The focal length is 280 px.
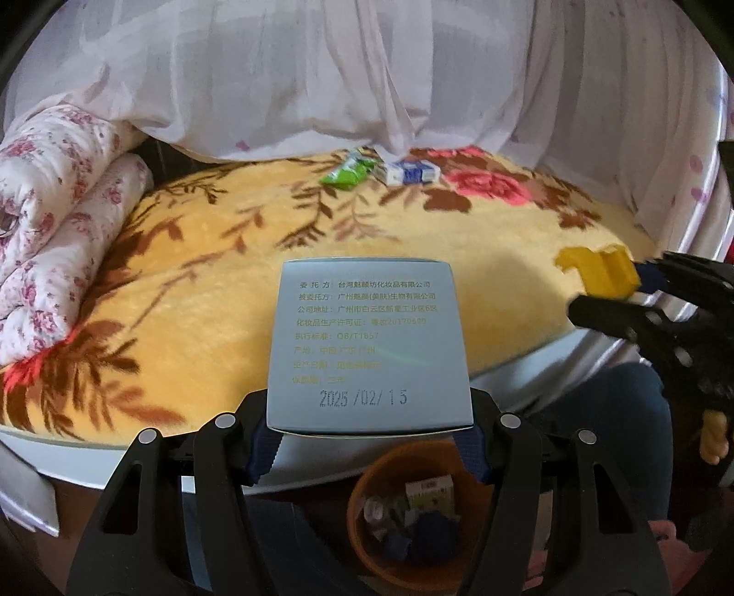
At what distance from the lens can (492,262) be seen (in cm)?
27.9

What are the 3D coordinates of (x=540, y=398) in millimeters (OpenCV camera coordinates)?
(416, 244, 563)

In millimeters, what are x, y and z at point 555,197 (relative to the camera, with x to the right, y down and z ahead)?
(442, -239, 530)

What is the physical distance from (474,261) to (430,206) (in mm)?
197

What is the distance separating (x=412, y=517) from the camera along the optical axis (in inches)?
15.63

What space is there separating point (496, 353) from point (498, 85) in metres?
0.79

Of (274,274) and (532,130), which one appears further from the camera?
(532,130)

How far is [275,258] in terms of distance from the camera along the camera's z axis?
289 mm

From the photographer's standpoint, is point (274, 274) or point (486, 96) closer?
point (274, 274)

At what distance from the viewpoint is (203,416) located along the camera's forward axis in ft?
0.55

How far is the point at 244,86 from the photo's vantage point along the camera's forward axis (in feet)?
1.49

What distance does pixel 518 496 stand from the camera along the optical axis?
0.05m

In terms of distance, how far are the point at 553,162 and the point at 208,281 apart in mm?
881

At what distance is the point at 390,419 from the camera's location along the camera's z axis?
0.238ft

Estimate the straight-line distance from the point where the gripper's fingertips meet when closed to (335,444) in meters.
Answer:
0.26

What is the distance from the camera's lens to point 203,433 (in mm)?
66

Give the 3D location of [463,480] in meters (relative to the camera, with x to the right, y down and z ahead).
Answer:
(0.165, 0.319, 0.399)

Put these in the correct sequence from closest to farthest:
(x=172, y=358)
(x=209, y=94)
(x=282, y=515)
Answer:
1. (x=172, y=358)
2. (x=282, y=515)
3. (x=209, y=94)

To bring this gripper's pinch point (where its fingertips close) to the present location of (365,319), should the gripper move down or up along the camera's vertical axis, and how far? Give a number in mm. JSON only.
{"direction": "up", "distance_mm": 28}

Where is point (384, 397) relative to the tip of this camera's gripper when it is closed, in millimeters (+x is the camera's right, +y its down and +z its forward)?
(5, -7, -55)

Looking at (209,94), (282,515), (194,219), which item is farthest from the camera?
(209,94)

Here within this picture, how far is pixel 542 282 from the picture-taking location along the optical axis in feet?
0.86

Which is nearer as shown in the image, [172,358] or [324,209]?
[172,358]

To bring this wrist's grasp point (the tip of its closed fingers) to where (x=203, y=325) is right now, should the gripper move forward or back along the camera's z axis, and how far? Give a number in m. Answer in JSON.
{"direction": "forward", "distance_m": 0.075}

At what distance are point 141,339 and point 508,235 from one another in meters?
0.44

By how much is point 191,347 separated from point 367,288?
175mm

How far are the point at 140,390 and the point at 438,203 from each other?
18.63 inches
